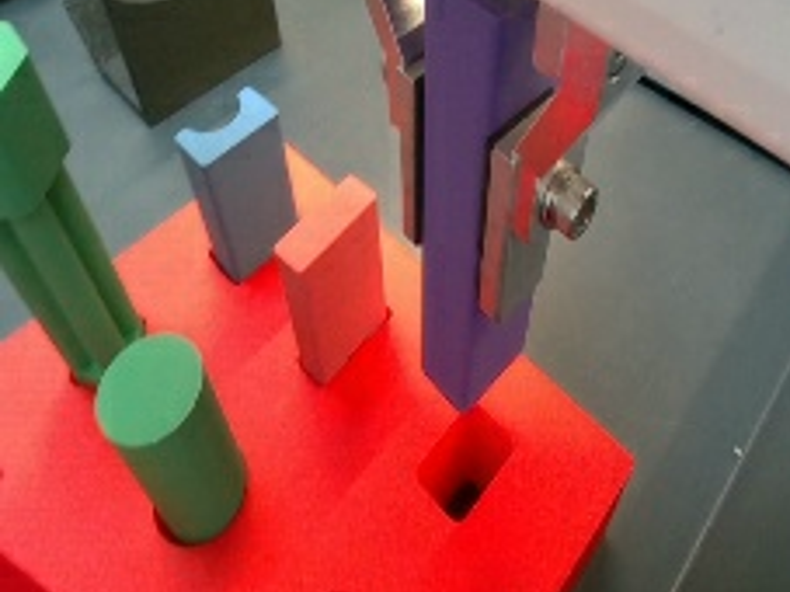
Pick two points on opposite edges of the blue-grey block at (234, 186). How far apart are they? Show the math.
Physical size ~ 3.8 cm
Opposite edges: (199, 198), (285, 171)
Apparent size = sqrt((285 - 199)**2 + (198 - 171)**2) = 90 px
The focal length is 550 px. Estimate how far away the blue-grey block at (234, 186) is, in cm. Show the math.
Depth = focal length * physical size / apparent size = 550 * 3.8 / 90 = 23.2 cm
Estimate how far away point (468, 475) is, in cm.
25.2
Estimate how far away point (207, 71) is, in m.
0.410
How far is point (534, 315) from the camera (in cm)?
31.1
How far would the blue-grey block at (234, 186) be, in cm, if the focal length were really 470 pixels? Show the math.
Depth = focal length * physical size / apparent size = 470 * 3.8 / 90 = 19.8 cm
